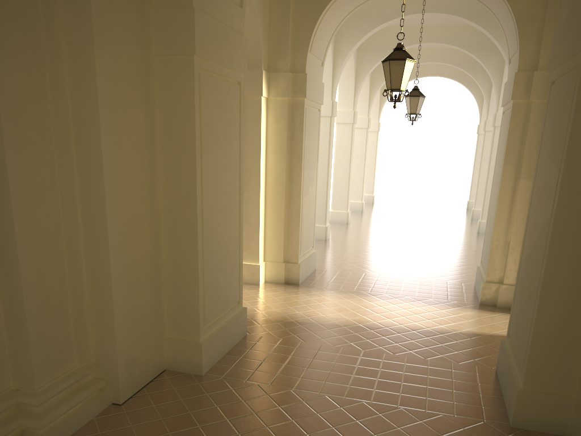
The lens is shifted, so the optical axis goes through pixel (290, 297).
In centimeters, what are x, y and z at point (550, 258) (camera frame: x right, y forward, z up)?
(244, 466, 37)

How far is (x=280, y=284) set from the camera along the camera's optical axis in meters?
10.2

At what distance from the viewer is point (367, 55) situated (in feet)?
55.8

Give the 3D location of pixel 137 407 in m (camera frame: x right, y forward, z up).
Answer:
(-1.62, 5.28, -1.17)

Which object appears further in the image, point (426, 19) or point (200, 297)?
point (426, 19)

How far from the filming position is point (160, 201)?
5.63 meters

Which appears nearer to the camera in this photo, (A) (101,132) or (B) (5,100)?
(B) (5,100)

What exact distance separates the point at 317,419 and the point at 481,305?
533 centimetres

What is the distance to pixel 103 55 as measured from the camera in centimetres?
443

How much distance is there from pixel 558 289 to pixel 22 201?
488 centimetres

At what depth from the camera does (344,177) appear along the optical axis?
1829 cm

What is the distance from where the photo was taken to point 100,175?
4.63 metres

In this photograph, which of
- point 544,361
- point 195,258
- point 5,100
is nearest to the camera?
point 5,100

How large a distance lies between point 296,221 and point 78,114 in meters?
5.77

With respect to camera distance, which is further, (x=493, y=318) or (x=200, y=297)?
(x=493, y=318)

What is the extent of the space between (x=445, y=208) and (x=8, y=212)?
76.3 ft

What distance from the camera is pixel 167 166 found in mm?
5496

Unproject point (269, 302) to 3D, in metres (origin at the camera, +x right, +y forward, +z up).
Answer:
(-0.39, 8.99, -0.09)

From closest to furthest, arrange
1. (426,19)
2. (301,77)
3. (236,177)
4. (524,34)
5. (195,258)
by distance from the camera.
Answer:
1. (195,258)
2. (236,177)
3. (524,34)
4. (301,77)
5. (426,19)

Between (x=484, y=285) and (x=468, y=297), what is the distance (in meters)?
0.60

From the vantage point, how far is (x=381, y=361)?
6.65 meters

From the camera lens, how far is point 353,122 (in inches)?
697

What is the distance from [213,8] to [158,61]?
0.87 metres
